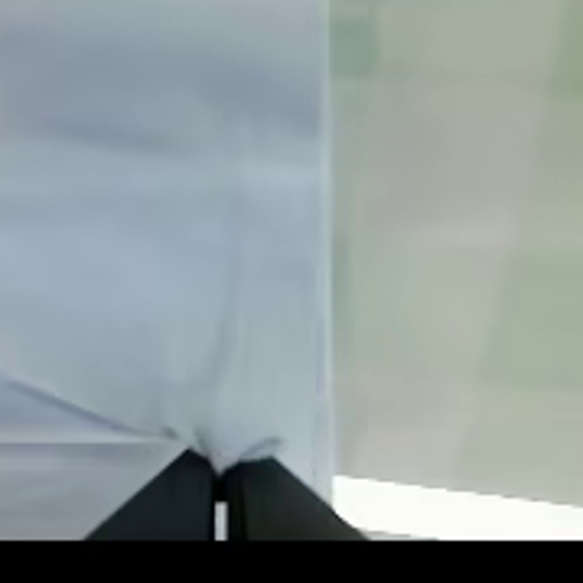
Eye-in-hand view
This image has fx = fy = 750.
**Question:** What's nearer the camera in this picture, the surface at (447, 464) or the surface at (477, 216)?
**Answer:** the surface at (477, 216)

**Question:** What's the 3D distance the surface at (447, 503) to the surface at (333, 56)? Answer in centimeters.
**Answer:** approx. 14.9 cm

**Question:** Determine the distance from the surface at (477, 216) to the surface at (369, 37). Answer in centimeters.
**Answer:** approx. 5.8 cm

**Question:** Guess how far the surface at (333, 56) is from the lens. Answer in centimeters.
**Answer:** approx. 20.3 cm

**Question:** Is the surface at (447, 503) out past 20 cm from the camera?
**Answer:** yes

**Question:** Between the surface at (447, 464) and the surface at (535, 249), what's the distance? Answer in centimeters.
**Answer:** approx. 7.6 cm

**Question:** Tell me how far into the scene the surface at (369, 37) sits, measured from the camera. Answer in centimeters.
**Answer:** approx. 20.2 cm

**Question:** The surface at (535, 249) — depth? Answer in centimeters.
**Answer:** approx. 22.1 cm

